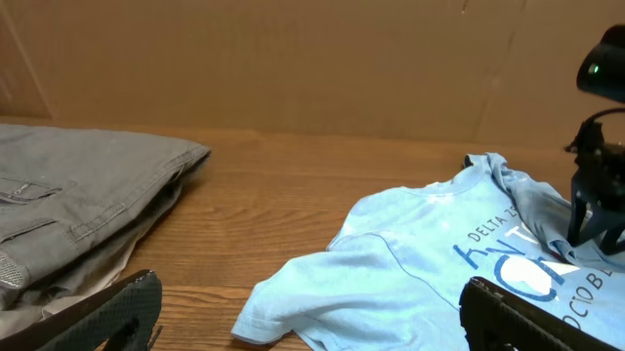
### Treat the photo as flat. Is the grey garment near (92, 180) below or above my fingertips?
Above

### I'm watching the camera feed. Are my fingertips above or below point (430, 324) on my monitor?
Above

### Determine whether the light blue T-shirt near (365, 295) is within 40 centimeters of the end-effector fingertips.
Yep

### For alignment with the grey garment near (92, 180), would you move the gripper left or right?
Left

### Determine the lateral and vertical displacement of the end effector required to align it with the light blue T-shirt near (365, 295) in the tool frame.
Right 4.6 centimeters, then down 14.9 centimeters

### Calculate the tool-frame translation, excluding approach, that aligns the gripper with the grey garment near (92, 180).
Left 21.3 centimeters, then down 6.4 centimeters

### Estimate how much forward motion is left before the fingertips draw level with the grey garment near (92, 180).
Approx. 19.8 centimeters

